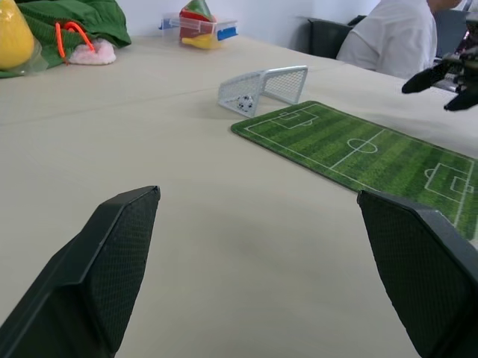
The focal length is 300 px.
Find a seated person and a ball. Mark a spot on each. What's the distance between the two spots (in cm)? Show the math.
Seated person: pixel (393, 37), depth ≈ 107.7 cm
Ball: pixel (242, 105), depth ≈ 35.7 cm
Difference in the image plane ≈ 71.8 cm
Depth difference = 107.7 - 35.7 = 72.0 cm
Total distance = √(difference in the image plane² + depth difference²) = √(71.8² + 72.0²) = 101.7 cm
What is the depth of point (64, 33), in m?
0.427
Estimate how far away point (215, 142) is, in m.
0.291
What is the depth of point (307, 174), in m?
0.262
